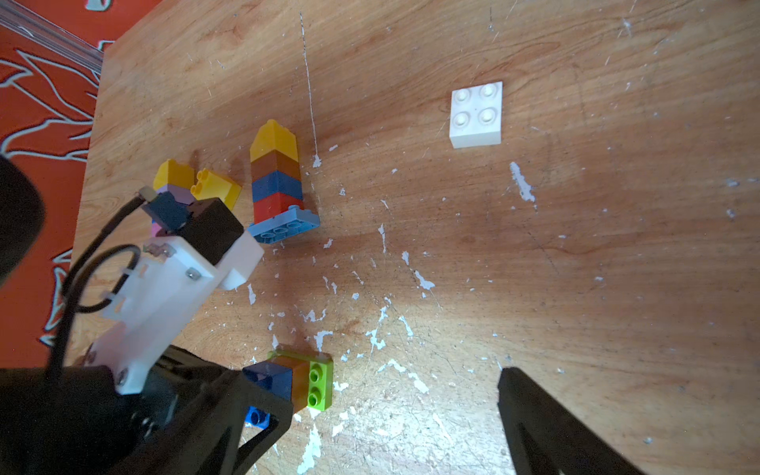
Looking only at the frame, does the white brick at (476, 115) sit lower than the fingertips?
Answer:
no
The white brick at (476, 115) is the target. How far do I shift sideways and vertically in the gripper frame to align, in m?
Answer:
right by 0.07 m / up by 0.07 m
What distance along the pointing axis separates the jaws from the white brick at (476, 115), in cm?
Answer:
13 cm
